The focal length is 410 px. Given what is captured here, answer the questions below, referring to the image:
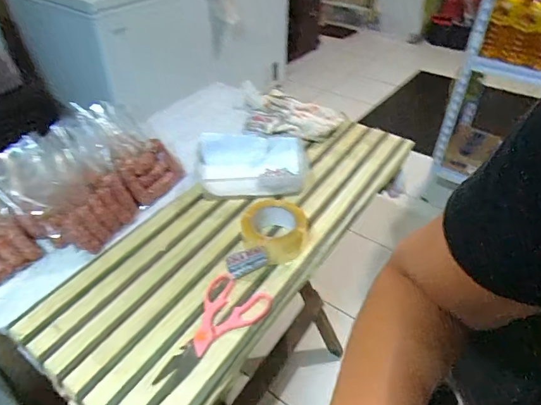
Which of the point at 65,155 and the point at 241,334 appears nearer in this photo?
the point at 241,334

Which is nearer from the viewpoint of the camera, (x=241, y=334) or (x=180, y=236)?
(x=241, y=334)

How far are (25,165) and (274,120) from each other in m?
0.54

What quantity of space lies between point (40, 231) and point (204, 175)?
1.036 feet

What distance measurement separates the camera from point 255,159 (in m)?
0.87

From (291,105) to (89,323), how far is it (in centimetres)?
66.1

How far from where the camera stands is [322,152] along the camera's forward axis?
941 mm

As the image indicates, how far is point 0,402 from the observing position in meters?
0.60

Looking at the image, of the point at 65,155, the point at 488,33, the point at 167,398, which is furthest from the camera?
the point at 488,33

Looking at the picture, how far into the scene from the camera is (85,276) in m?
0.68

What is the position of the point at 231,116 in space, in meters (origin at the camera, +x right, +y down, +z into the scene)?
(-0.105, -0.229, 1.096)

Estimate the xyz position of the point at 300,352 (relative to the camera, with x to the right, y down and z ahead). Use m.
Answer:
(0.098, 0.483, 1.320)

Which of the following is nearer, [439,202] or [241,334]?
[241,334]

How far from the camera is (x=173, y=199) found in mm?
820

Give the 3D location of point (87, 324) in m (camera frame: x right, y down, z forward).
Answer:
(-0.278, 0.186, 0.623)

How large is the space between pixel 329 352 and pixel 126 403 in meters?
0.94

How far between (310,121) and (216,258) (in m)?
0.44

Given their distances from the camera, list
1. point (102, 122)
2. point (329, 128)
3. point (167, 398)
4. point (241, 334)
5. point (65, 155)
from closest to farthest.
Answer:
point (167, 398), point (241, 334), point (65, 155), point (102, 122), point (329, 128)

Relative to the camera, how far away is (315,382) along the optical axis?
126.1 centimetres

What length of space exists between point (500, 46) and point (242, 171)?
3.689 feet

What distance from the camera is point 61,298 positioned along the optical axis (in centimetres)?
64.5

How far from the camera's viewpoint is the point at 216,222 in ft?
2.57

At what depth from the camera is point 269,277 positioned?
26.96 inches
